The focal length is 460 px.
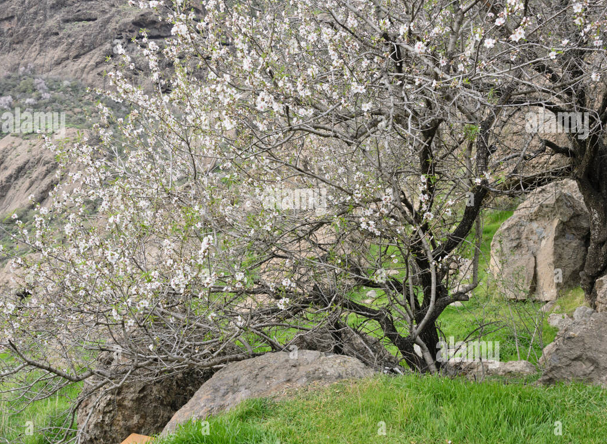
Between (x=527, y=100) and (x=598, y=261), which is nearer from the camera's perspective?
(x=527, y=100)

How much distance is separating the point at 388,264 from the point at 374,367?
4.41 feet

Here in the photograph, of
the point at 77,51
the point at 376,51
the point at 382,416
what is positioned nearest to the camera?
the point at 382,416

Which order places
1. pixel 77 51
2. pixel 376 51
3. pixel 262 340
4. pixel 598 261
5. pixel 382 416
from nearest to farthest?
pixel 382 416 → pixel 376 51 → pixel 262 340 → pixel 598 261 → pixel 77 51

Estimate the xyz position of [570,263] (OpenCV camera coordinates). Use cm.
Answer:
(561, 89, 984)

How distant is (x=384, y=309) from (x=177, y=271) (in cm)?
296

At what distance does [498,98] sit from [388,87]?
194cm

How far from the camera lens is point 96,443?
18.4ft

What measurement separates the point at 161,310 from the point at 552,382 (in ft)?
14.5

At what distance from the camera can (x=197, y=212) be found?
4.96 metres

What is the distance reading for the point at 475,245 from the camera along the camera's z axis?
6.07m

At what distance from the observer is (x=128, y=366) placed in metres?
5.40

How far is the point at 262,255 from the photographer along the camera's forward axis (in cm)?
569

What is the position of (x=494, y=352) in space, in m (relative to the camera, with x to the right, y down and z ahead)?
(3.13, 2.15, 7.64)

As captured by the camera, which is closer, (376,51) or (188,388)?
(376,51)

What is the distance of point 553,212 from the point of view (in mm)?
10184

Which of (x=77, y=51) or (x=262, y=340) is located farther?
(x=77, y=51)

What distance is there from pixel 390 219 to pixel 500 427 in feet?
8.50

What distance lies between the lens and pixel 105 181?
299 inches

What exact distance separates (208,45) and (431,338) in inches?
191

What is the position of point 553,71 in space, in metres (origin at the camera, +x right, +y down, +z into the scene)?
(3.29, -1.99, 6.20)

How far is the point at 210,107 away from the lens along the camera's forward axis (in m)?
5.60

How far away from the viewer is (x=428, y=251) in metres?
5.35
